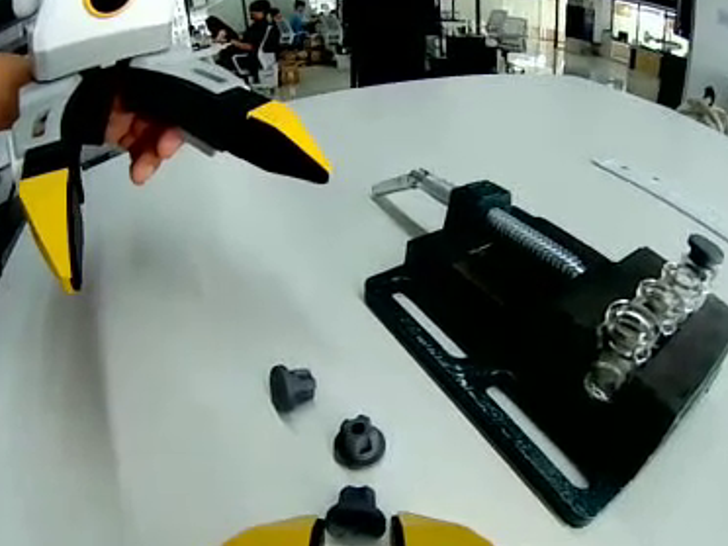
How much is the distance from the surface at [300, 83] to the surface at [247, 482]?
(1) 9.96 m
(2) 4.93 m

(2) 4.93 m

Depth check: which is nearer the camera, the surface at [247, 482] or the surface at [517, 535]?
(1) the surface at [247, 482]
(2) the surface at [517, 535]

(2) the surface at [517, 535]

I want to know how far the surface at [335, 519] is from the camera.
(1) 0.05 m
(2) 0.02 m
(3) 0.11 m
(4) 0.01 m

(3) 0.11 m

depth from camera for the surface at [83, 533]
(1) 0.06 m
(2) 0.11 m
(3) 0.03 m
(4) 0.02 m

(2) 0.11 m

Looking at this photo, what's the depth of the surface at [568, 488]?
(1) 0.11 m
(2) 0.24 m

(1) 0.11 m

